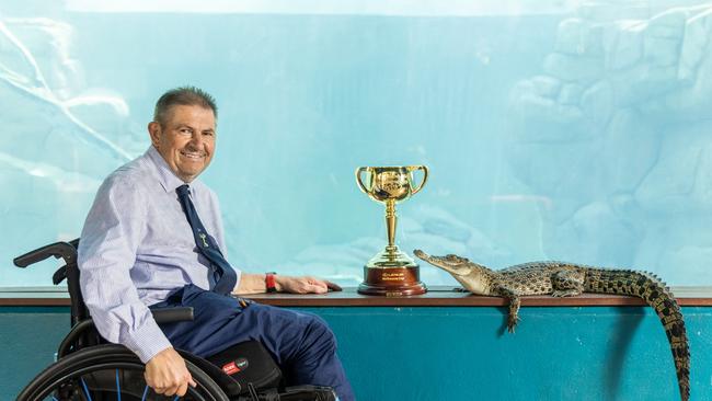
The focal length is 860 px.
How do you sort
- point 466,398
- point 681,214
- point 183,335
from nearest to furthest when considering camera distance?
point 183,335, point 466,398, point 681,214

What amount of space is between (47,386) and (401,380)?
1236 millimetres

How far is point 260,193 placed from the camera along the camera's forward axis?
263 inches

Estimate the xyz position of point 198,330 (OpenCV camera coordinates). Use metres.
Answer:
(-0.38, 0.31, 2.08)

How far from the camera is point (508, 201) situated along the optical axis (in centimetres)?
654

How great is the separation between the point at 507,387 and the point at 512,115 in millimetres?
4009

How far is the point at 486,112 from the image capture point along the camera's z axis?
6531 mm

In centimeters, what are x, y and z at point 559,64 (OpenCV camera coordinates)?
(152, -102, 643)

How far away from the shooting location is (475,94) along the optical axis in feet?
21.4

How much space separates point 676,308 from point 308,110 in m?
4.38

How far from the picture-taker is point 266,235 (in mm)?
6668

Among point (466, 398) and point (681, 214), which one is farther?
point (681, 214)

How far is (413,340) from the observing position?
285 centimetres

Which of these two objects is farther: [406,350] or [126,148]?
[126,148]

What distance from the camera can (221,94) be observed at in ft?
21.8

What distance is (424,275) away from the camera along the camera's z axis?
678 centimetres

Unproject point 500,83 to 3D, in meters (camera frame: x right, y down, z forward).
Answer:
(1.08, -0.88, 6.47)

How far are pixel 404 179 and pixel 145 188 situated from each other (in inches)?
42.0

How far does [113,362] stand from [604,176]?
16.9 feet

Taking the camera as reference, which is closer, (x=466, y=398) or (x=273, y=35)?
(x=466, y=398)

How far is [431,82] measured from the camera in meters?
6.49

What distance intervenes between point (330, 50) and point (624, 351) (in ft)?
13.7

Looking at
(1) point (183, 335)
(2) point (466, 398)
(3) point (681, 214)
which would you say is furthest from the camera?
(3) point (681, 214)
